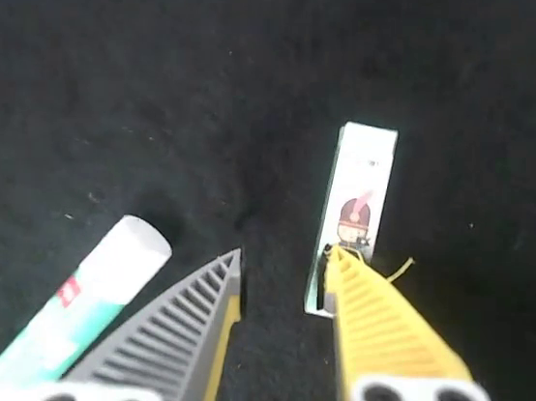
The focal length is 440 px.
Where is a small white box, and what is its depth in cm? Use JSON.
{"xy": [366, 148], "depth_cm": 14.4}
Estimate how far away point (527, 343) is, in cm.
14.9
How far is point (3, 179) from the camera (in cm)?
16.3
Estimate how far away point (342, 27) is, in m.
0.15
